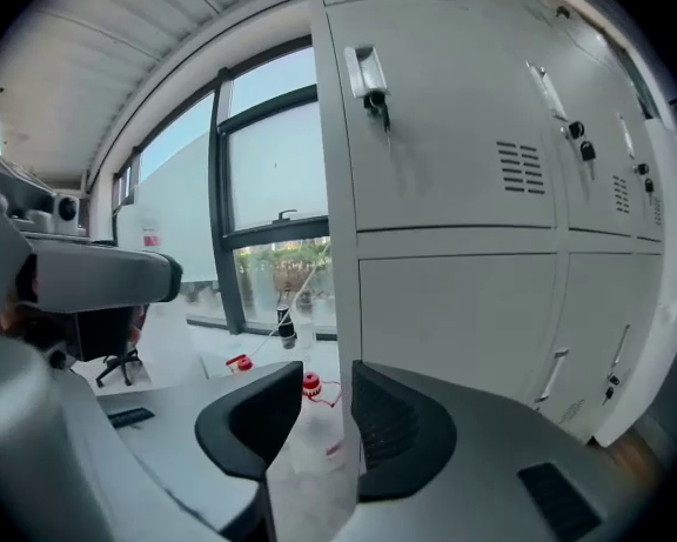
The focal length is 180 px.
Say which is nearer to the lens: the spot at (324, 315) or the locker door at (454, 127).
The locker door at (454, 127).
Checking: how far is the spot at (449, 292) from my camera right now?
17.7 cm.
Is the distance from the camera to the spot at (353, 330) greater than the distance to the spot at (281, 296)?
No.
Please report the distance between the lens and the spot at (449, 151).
15.4 cm.
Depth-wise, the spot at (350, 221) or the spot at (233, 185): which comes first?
The spot at (350, 221).
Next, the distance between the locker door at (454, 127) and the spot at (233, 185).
124.6 cm.
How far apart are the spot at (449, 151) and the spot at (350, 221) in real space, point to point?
13.4 cm.
